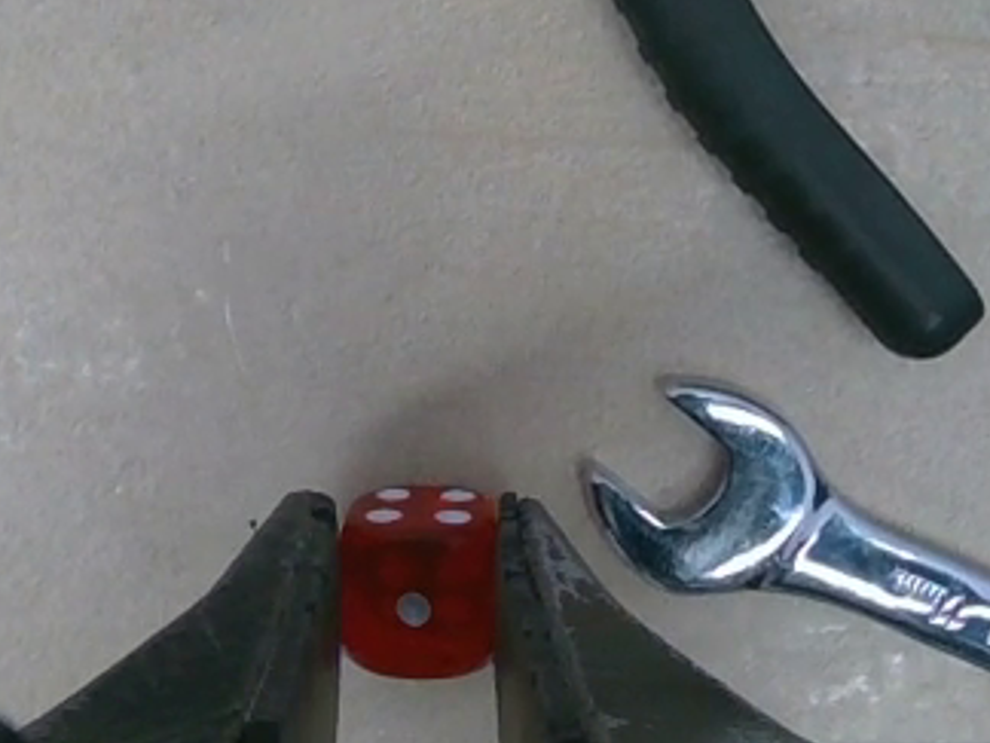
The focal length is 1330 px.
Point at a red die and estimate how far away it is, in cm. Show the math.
Pixel: (420, 530)
Endpoints: (418, 487), (418, 677)
Span in the image = 677 - 487 = 190 px
Physical span: about 2.1 cm
Distance = focal length * physical span / span in the image = 1330 * 2.1 / 190 = 14.7 cm
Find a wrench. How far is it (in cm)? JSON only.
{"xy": [780, 533], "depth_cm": 15.5}
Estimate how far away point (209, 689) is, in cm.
8.8
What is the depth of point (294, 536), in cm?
12.6
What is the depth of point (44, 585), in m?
0.164
